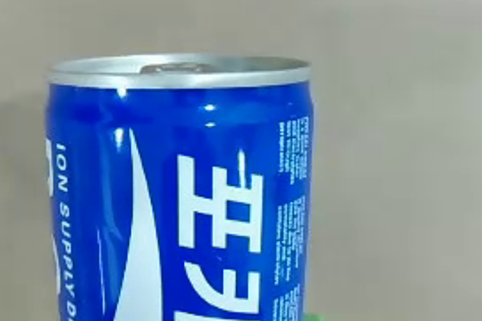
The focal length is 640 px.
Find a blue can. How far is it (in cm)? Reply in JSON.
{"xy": [178, 153], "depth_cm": 10.2}
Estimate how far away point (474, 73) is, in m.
0.201
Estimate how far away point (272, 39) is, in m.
0.198
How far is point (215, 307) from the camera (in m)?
0.109
